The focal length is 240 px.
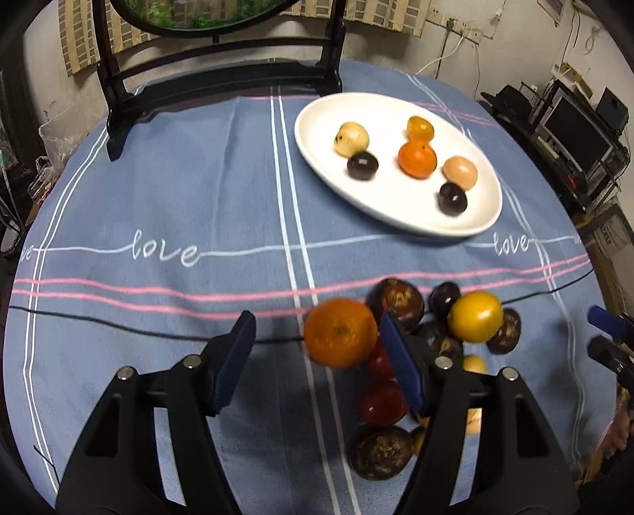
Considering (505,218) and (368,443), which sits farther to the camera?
(505,218)

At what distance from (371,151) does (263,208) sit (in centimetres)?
14.8

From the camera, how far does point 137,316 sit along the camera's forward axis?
14.3cm

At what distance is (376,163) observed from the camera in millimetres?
220

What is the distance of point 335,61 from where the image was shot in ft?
0.924

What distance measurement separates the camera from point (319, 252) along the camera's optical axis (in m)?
0.195

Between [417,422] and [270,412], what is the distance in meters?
0.105

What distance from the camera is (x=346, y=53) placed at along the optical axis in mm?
756

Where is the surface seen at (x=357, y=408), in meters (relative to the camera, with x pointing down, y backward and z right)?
(0.107, -0.140, 0.028)

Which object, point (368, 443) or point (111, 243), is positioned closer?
point (368, 443)

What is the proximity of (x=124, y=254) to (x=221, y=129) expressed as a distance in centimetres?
19.1

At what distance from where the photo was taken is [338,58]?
0.278 metres

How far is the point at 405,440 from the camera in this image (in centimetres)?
11.3

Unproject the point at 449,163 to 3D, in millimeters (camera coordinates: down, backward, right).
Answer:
(-104, -245, 158)

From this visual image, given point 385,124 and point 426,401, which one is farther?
point 385,124

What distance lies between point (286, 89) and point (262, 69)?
74 millimetres

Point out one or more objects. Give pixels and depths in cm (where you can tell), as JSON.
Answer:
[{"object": "blue striped tablecloth", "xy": [178, 206], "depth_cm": 19.9}, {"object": "white plate", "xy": [317, 153]}, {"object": "yellow fruit", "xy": [474, 316], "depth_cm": 13.1}, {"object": "monitor", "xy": [575, 127]}]

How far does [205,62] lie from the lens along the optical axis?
674mm
